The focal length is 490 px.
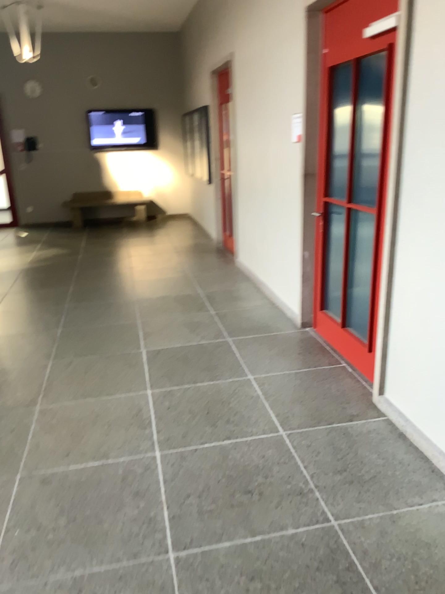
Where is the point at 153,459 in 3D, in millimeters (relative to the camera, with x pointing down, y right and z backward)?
(847, -364, -2533)

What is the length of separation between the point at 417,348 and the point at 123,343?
2.36 meters

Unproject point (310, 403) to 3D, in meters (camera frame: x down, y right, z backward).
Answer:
(0.66, 0.53, -2.99)

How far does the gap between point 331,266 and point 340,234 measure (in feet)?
0.97

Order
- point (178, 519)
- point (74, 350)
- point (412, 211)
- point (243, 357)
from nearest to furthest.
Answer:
point (178, 519) < point (412, 211) < point (243, 357) < point (74, 350)

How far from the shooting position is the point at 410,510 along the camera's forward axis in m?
2.13

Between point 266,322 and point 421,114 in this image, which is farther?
point 266,322

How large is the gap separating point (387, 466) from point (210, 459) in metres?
0.87

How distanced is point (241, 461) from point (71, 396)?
129 centimetres

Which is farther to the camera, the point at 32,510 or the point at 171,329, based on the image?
the point at 171,329

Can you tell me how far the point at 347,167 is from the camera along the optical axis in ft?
12.6

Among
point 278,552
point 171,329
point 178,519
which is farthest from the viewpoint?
point 171,329

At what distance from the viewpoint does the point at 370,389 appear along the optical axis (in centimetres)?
307

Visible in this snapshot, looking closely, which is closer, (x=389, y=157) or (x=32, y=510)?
(x=32, y=510)

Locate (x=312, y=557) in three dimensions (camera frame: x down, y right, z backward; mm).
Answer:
(1018, 348, -1909)

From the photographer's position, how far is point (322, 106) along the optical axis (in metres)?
3.41

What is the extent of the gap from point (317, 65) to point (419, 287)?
6.06ft

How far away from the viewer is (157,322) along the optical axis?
4422 mm

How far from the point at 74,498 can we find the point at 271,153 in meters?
3.31

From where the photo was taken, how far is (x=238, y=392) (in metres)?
3.16

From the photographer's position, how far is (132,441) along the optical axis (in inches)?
106

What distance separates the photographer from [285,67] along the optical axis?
395cm

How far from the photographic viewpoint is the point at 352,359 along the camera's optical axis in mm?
3328
